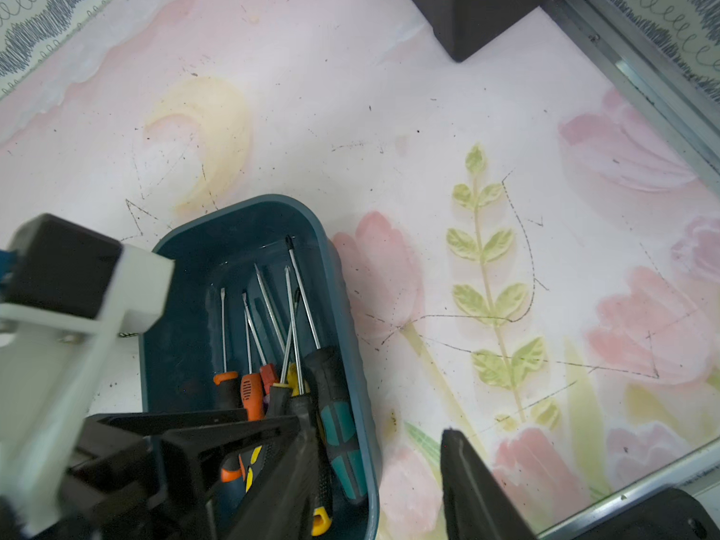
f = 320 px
[request] What's the distance from my viewpoint to pixel (417, 107)?
[reply] Close to 11.5 inches.
[request] From the camera, how far is the box near (241, 207)?
[reply] Around 10.0 inches.
[request] Which is the more faraway one, pixel (131, 84) or pixel (244, 518)?
[reply] pixel (131, 84)
[request] What's the z-distance of pixel (668, 454) from the camera?
[reply] 7.9 inches from the camera.
